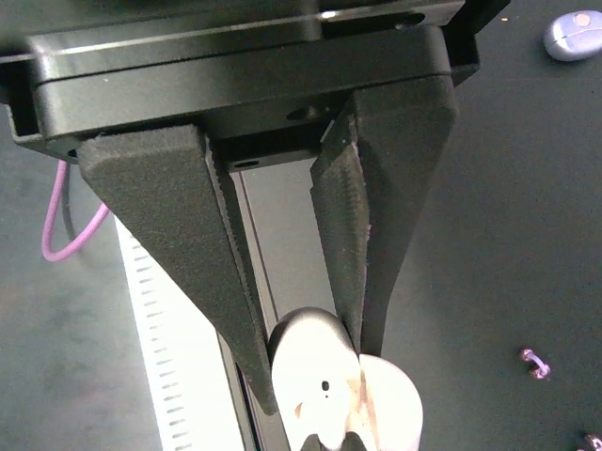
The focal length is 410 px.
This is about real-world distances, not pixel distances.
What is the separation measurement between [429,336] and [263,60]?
1.164 feet

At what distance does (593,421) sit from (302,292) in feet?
0.961

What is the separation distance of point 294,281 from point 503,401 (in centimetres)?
22.3

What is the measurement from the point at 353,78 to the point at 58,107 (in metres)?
0.050

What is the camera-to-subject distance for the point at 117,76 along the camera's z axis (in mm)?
69

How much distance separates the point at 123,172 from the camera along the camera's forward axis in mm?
72

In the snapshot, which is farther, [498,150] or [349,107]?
[498,150]

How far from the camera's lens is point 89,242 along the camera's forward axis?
0.404 m

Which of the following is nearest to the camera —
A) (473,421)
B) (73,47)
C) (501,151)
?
(73,47)

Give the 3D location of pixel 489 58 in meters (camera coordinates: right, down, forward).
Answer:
(0.196, -0.174, 0.411)

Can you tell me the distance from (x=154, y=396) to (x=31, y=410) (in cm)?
11.2

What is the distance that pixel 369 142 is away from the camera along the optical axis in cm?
7.6

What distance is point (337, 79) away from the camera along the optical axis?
7.2 cm

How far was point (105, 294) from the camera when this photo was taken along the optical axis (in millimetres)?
396

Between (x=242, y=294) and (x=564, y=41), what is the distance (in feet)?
1.462

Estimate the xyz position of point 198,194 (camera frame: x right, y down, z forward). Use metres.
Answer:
(-0.019, -0.006, 0.077)

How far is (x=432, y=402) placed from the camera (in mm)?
366

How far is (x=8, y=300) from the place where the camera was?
39.8 cm

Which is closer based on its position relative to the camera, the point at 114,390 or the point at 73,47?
the point at 73,47

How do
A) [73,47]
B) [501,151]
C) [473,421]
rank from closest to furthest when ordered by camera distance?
[73,47]
[473,421]
[501,151]

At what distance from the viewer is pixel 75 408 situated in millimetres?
380

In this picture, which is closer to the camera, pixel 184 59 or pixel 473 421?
pixel 184 59

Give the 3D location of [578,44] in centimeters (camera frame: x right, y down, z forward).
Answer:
(27.4, -17.9, 38.4)
